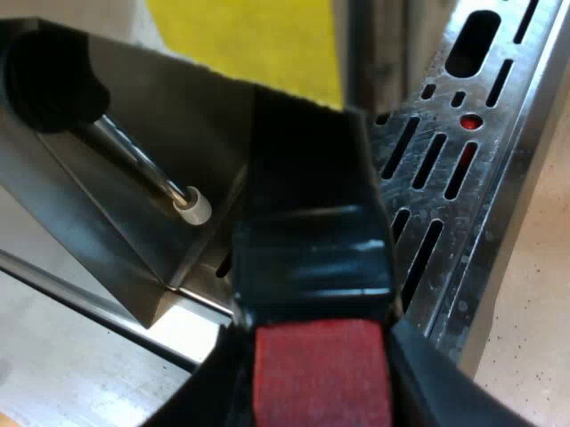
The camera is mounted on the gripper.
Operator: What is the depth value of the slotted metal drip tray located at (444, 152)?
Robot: 26.7 cm
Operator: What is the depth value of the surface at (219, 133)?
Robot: 24.1 cm
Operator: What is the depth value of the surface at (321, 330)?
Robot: 8.6 cm
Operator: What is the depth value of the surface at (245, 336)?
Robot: 9.2 cm
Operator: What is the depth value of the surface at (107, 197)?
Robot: 19.5 cm
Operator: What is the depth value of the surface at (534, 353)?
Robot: 26.5 cm
